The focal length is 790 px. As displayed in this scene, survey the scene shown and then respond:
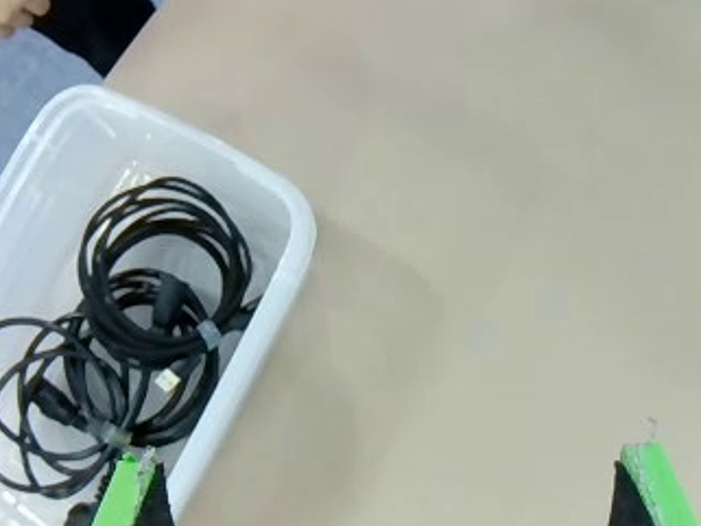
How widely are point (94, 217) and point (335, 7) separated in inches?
9.81

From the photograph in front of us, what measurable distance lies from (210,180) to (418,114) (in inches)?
6.32

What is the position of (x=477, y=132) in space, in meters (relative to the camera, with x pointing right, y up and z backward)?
(0.093, 0.097, -0.573)

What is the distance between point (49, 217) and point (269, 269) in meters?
0.167

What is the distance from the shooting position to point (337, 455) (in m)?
0.552

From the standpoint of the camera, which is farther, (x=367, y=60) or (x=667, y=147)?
(x=367, y=60)

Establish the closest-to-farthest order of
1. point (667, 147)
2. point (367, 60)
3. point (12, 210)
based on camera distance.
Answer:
1. point (12, 210)
2. point (667, 147)
3. point (367, 60)

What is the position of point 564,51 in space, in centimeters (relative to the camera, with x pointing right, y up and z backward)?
(16.1, 16.1, -57.2)

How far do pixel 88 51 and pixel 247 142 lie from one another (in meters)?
0.526

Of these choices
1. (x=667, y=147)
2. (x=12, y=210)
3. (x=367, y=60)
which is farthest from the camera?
(x=367, y=60)

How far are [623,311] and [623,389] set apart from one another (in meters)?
0.056

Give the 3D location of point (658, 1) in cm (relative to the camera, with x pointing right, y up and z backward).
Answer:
(24.0, 20.7, -56.7)

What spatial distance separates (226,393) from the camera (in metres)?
0.462

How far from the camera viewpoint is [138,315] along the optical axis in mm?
579

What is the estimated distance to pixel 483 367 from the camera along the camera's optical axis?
546 mm

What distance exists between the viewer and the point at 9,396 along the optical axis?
573 millimetres

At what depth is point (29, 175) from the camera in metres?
0.513

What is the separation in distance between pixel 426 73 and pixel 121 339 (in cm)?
29.6

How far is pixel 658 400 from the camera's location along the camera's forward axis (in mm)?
522

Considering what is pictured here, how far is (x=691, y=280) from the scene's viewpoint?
0.531 meters

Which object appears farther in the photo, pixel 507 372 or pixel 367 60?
pixel 367 60

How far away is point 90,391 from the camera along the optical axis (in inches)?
22.35

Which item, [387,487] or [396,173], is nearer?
[387,487]
